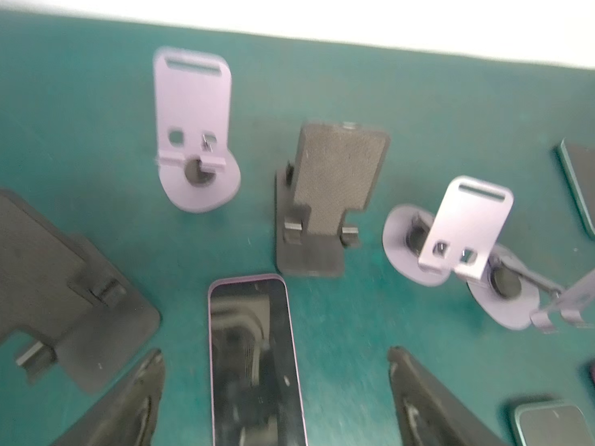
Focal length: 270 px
Prompt: Between the pink-rimmed phone seen at (253, 381) and pixel (418, 140), what's the distance in millimeters? Reply in plain English.
Response: As the crow flies, the pink-rimmed phone seen at (253, 381) to pixel (418, 140) is 341 millimetres.

Prompt: Depth reading at the pink-rimmed phone seen at (253, 381) in millimeters? Reply in plain English.
Response: The estimated depth of the pink-rimmed phone seen at (253, 381) from the camera is 230 millimetres.

Prompt: Give the depth of pixel (591, 118) relative to the camera. In millimeters, please. Reply in plain English.
Response: From the lens, pixel (591, 118) is about 490 millimetres away.

